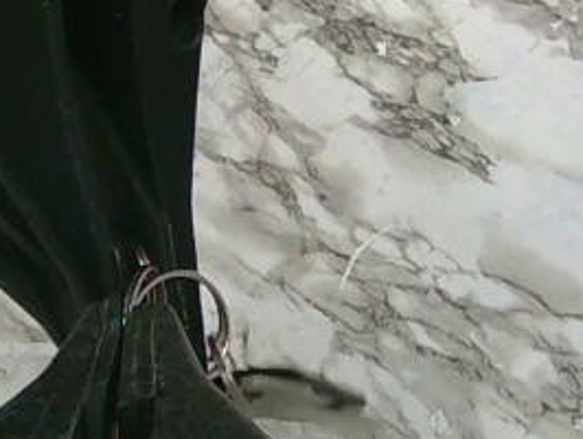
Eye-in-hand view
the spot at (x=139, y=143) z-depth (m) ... 0.15
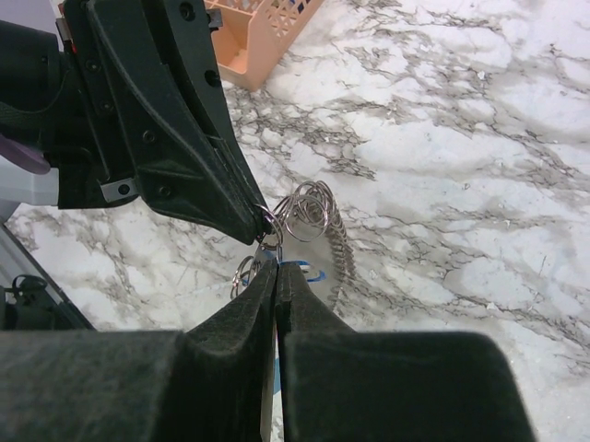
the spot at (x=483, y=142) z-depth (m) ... 0.42
